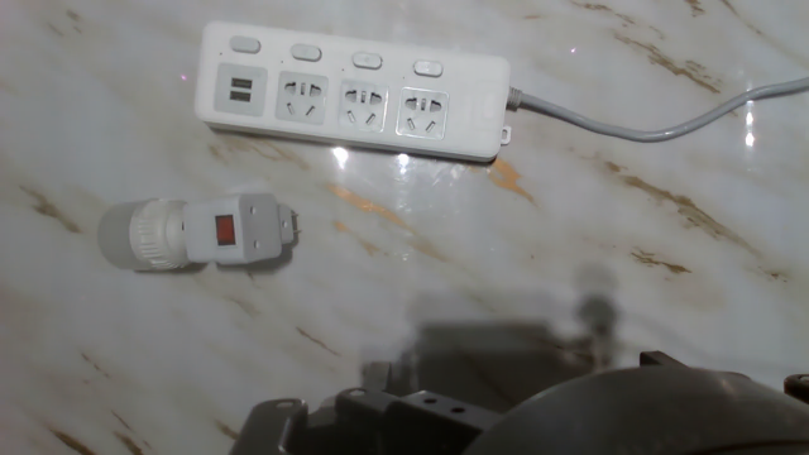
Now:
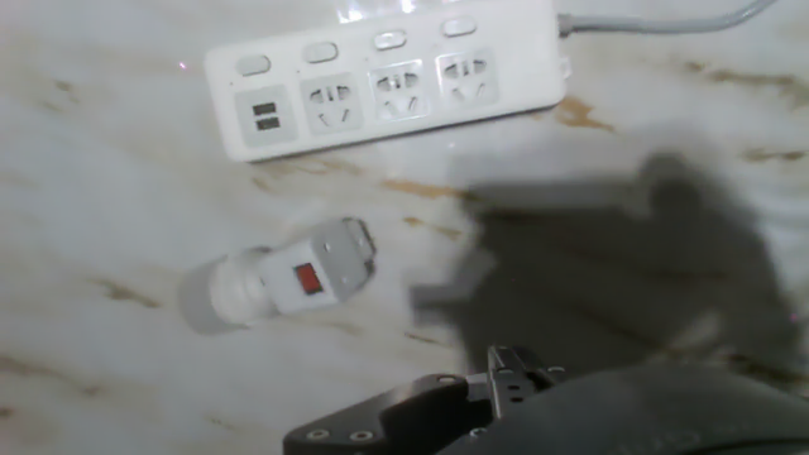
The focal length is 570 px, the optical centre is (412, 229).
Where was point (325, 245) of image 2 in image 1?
[252, 208]
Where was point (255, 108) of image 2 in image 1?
[234, 80]
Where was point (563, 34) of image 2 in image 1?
[512, 107]
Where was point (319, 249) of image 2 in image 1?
[244, 209]
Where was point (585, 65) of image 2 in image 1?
[525, 139]
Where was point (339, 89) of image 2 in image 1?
[312, 87]
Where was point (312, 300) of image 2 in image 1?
[223, 252]
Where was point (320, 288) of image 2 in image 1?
[233, 242]
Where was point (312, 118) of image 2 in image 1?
[281, 104]
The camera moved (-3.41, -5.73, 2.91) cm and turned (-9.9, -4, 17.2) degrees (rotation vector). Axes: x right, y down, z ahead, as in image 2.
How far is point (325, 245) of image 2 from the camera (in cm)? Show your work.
In image 1: (252, 208)
Lens distortion: small
Without the rotation = (252, 208) rotated by (9.9, 4, -17.2) degrees = (278, 153)
Disparity in y = 153 - 245 = -92 px
Pixels from centre = 153 - 229 = -76 px
Depth = (focal length × move down - pixels from centre × move ahead) / disparity = (570 × (-5.73) - (-76) × 2.91) / (-92) = (-3266.1 - (-221.16)) / (-92) = -3044.94 / (-92) = 33.1 cm
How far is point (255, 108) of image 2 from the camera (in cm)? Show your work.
In image 1: (234, 80)
Lens distortion: small
Without the rotation = (234, 80) rotated by (9.9, 4, -17.2) degrees = (216, 32)
Disparity in y = 32 - 108 = -76 px
Pixels from centre = 32 - 229 = -197 px
Depth = (focal length × move down - pixels from centre × move ahead) / disparity = (570 × (-5.73) - (-197) × 2.91) / (-76) = (-3266.1 - (-573.27)) / (-76) = -2692.83 / (-76) = 35.4 cm
